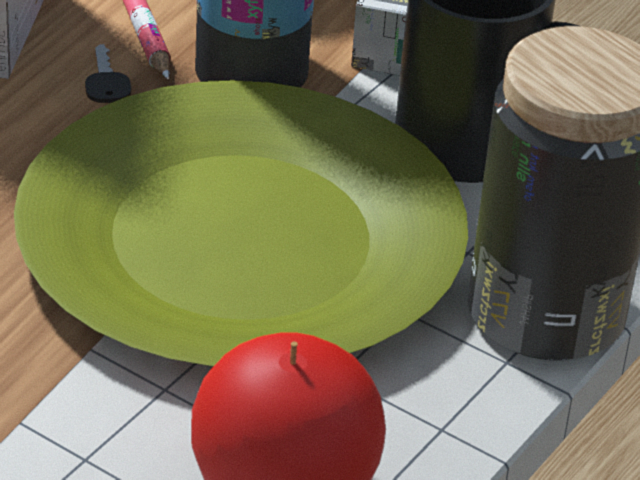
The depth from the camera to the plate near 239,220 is 106 cm.
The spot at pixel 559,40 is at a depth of 95 cm.
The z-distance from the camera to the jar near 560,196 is 93 cm.
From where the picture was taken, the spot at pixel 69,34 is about 118 cm away.
